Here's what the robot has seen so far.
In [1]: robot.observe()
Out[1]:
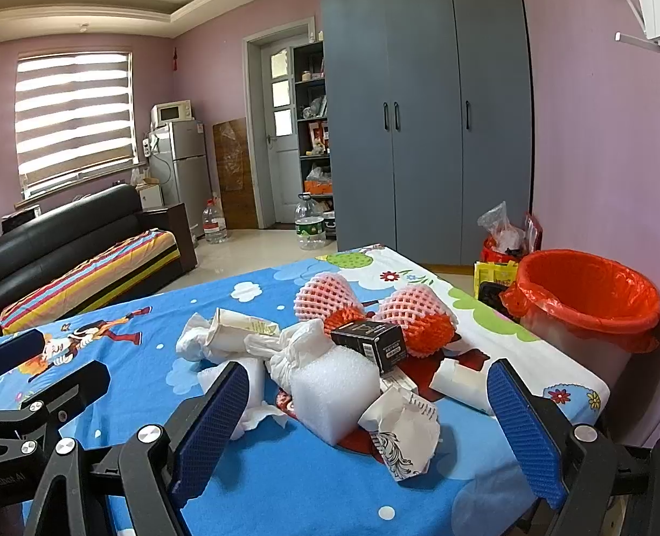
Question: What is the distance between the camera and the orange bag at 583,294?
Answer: 19.8 inches

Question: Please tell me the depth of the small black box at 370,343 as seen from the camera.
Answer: 12.8 inches

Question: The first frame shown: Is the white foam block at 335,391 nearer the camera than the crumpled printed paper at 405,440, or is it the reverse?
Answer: The crumpled printed paper

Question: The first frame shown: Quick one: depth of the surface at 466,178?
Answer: 67.6 inches

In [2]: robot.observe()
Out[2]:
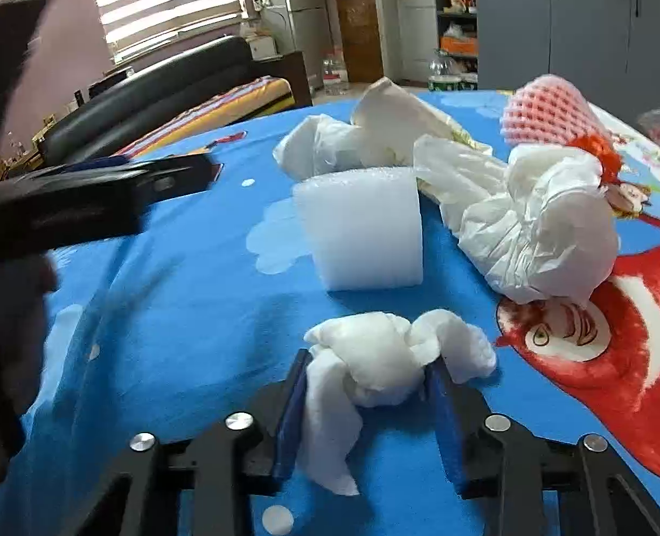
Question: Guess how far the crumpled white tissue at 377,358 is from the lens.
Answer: 4.1 inches

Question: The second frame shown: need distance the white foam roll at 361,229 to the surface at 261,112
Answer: 84.0 inches

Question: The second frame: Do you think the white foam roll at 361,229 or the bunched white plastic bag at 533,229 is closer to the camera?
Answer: The bunched white plastic bag

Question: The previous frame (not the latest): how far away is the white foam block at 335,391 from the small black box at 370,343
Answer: 3.0 inches

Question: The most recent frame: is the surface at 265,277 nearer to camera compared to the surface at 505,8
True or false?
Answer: True

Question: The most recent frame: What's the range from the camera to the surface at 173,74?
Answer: 75.4 inches

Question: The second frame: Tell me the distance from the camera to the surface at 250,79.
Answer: 87.9 inches

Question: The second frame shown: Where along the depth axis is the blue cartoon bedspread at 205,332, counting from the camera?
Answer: 6.6 inches

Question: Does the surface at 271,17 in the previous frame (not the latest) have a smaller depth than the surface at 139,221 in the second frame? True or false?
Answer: False

